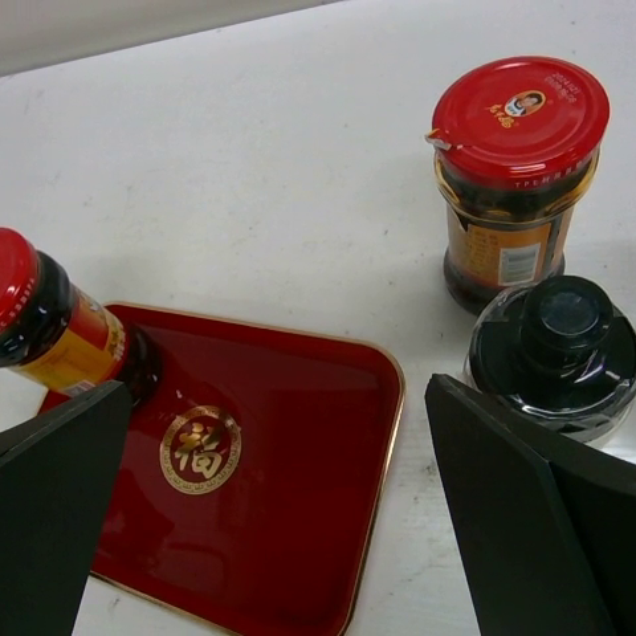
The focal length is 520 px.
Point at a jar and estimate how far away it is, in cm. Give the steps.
Pixel: (520, 125)
Endpoints: (434, 162), (575, 203)
Size in the image = √((575 − 434)² + (203 − 162)²) = 147 px
True size ≈ 6.0 cm
Distance = focal length × true size / size in the image = 520 × 6.0 / 147 = 21.2 cm
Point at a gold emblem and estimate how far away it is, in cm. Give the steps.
Pixel: (202, 443)
Endpoints: (200, 406), (200, 493)
Size in the image = 493 − 406 = 87 px
True size ≈ 5.5 cm
Distance = focal length × true size / size in the image = 520 × 5.5 / 87 = 32.9 cm
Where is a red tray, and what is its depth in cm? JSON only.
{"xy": [243, 509], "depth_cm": 30.1}
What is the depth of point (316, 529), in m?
0.28
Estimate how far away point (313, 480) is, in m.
0.30
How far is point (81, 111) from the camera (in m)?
0.53
